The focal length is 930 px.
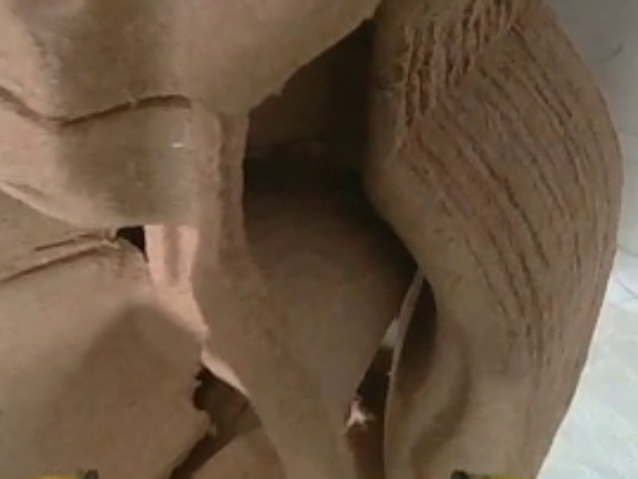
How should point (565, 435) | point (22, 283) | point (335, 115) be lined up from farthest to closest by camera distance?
point (565, 435)
point (22, 283)
point (335, 115)

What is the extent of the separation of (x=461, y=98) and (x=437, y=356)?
1.13 inches

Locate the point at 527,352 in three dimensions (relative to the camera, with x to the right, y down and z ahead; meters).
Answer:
(0.023, 0.012, 0.106)

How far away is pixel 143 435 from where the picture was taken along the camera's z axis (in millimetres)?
162

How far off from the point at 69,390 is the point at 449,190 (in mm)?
98

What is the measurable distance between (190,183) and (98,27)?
1.6 cm

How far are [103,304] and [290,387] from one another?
0.094 metres

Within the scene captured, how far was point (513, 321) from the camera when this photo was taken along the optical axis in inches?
4.07

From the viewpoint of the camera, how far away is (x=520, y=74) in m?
0.114

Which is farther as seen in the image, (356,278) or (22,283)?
(22,283)

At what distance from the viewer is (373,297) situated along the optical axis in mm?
99

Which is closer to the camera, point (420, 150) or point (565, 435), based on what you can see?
point (420, 150)

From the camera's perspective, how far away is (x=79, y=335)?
170 millimetres

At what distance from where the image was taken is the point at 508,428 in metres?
0.111

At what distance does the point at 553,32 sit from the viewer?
125 mm

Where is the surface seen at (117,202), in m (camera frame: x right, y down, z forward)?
(-0.020, -0.004, 0.090)

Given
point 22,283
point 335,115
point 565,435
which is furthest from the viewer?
point 565,435

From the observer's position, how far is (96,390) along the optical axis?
17.0 cm

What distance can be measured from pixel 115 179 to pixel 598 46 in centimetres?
11.3

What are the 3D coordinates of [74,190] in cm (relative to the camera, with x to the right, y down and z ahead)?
(-2.4, -0.5, 9.0)

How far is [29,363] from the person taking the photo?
167 millimetres

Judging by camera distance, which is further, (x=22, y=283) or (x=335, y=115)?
(x=22, y=283)
